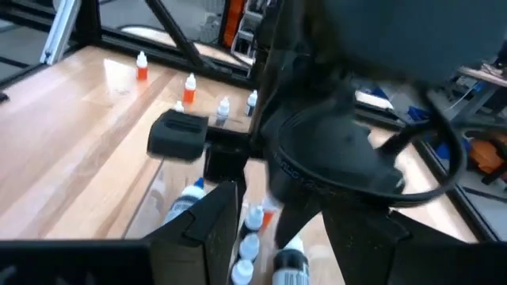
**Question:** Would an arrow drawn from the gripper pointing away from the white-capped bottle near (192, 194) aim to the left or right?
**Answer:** right

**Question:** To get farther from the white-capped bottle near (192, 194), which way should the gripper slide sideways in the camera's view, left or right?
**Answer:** right

